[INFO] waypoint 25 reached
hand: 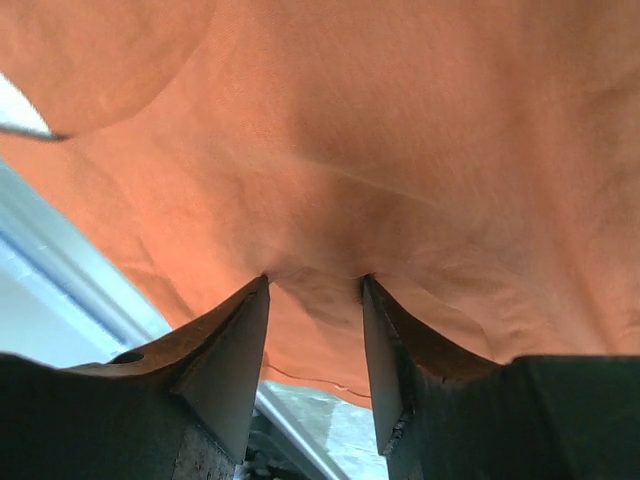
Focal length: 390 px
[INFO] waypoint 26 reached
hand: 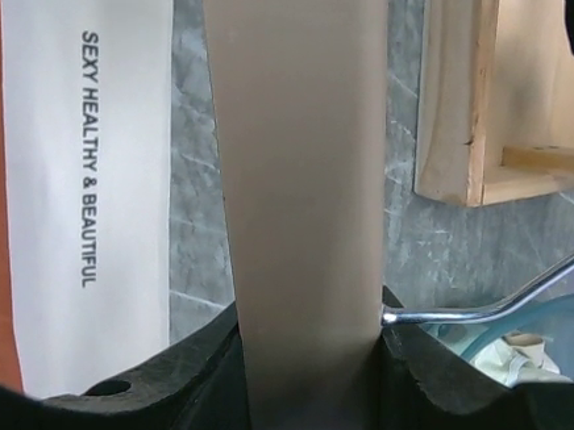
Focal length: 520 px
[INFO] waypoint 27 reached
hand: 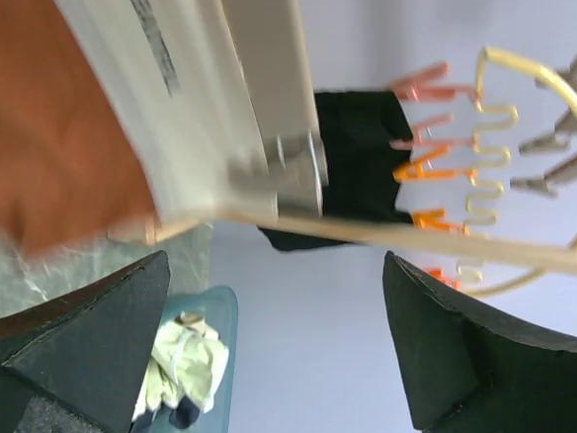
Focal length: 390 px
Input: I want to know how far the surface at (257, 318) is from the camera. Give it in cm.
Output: 68.2 centimetres
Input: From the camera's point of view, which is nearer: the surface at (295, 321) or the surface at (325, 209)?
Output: the surface at (325, 209)
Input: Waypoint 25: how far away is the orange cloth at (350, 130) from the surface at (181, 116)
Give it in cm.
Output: 5.1 centimetres
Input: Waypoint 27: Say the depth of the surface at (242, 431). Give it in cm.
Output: 70.8 centimetres
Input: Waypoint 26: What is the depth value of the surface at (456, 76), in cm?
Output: 33.4 centimetres
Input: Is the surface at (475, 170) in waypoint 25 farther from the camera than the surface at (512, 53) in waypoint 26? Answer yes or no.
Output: no
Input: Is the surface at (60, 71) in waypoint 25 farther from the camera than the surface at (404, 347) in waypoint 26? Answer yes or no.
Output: yes
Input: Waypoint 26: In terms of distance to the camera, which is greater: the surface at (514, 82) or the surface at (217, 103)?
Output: the surface at (514, 82)
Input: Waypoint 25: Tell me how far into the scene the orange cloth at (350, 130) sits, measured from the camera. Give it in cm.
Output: 10.7 centimetres
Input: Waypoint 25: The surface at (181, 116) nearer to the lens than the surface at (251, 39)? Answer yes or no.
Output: no
